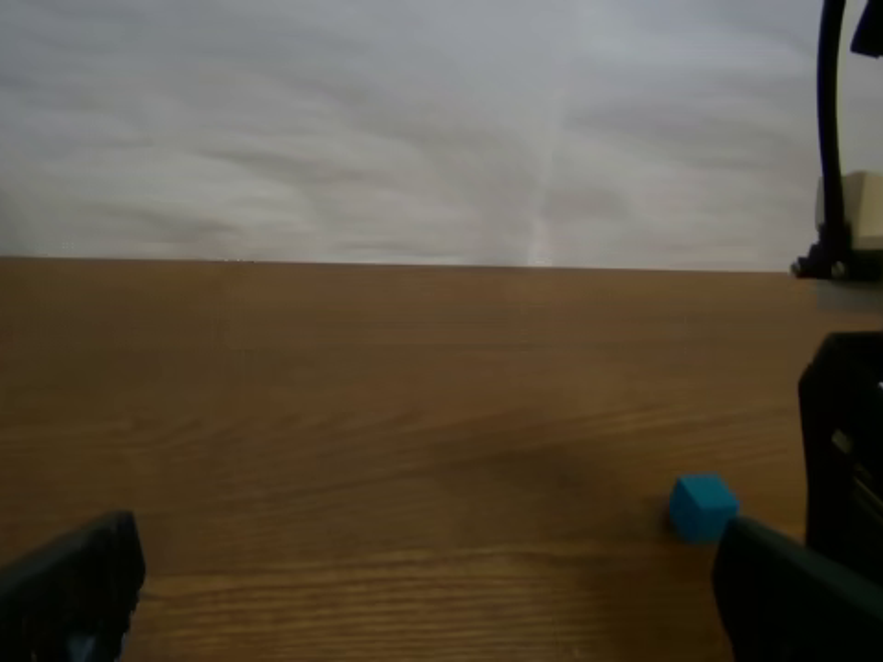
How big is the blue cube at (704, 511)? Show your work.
True size ≈ 3.7 cm
Endpoints: (704, 475), (704, 541)
Size in pixels = 541 - 475 = 66 px
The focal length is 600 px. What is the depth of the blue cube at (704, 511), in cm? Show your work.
Depth = focal length * true size / size in pixels = 600 * 3.7 / 66 = 33.6 cm
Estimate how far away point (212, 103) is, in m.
0.541
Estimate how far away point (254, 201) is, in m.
0.594
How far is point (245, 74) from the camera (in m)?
0.534
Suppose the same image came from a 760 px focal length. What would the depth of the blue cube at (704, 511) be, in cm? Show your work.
Depth = focal length * true size / size in pixels = 760 * 3.7 / 66 = 42.6 cm
